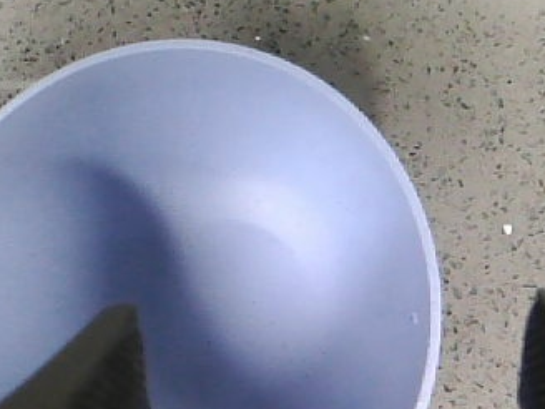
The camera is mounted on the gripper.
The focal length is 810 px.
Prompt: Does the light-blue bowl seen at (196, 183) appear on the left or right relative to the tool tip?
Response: left

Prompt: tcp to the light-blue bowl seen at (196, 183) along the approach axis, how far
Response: 17.4 cm

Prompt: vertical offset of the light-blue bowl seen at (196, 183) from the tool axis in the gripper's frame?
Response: 4.9 cm down

